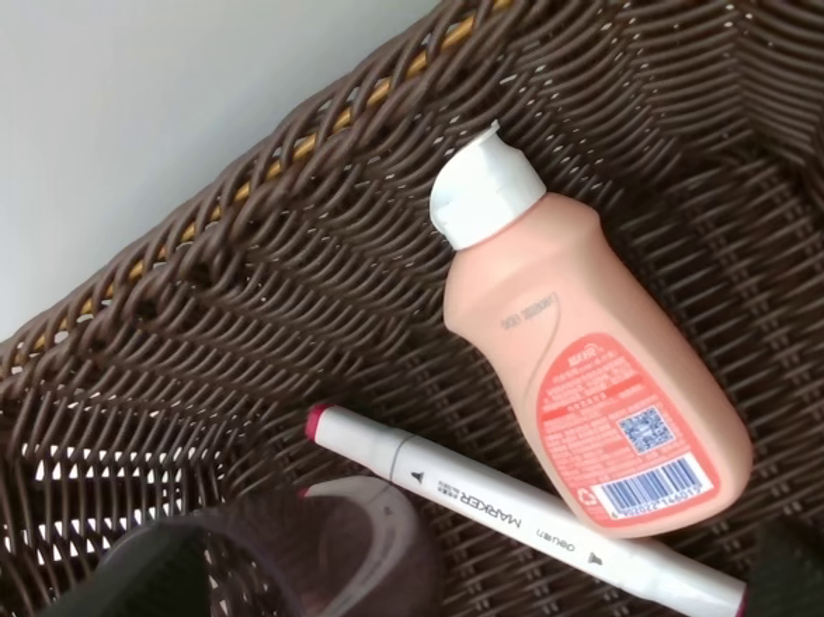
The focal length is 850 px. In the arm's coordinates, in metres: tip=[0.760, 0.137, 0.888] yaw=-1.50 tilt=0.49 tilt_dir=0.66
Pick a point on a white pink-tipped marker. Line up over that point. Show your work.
White pink-tipped marker: at (520, 519)
Where the gripper would land: (584, 453)
Gap right in the image ≈ -0.025 m
Gap up in the image ≈ -0.025 m
Image right, in the arm's axes = (cos(yaw), sin(yaw)) = (cos(-1.50), sin(-1.50)) = (0.071, -0.997)
Image up, in the arm's axes = (-sin(yaw), cos(yaw)) = (0.997, 0.071)
Move = gap right × image right + gap up × image up = -0.025 × (0.071, -0.997) + (-0.025) × (0.997, 0.071) = (-0.027, 0.023) m
Goal = tip + move = (0.760, 0.137) + (-0.027, 0.023) = (0.733, 0.160) m
Distance to move = √((-0.027)² + 0.023²) = 0.035 m
Already lined up (within 0.02 m)? 0.035 ≥ 0.02, so no
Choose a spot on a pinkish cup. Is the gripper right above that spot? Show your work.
Pinkish cup: at (339, 563)
Where the gripper would land: (584, 453)
Gap right in the image ≈ -0.065 m
Gap up in the image ≈ -0.030 m
Image right, in the arm's axes = (cos(yaw), sin(yaw)) = (cos(-1.50), sin(-1.50)) = (0.071, -0.997)
Image up, in the arm's axes = (-sin(yaw), cos(yaw)) = (0.997, 0.071)
Move = gap right × image right + gap up × image up = -0.065 × (0.071, -0.997) + (-0.030) × (0.997, 0.071) = (-0.035, 0.063) m
Goal = tip + move = (0.760, 0.137) + (-0.035, 0.063) = (0.725, 0.200) m
Distance to move = √((-0.035)² + 0.063²) = 0.072 m
Lined up (within 0.02 m)? 0.072 ≥ 0.02, so no
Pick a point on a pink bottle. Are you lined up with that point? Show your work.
Pink bottle: at (591, 379)
Where the gripper would land: (584, 453)
Gap right in the image ≈ 0.003 m
Gap up in the image ≈ 0.020 m
Image right, in the arm's axes = (cos(yaw), sin(yaw)) = (cos(-1.50), sin(-1.50)) = (0.071, -0.997)
Image up, in the arm's axes = (-sin(yaw), cos(yaw)) = (0.997, 0.071)
Move = gap right × image right + gap up × image up = 0.003 × (0.071, -0.997) + 0.020 × (0.997, 0.071) = (0.020, -0.002) m
Goal = tip + move = (0.760, 0.137) + (0.020, -0.002) = (0.780, 0.135) m
Distance to move = √(0.020² + (-0.002)²) = 0.02010 m
Lined up (within 0.02 m)? 0.02010 ≥ 0.02, so no
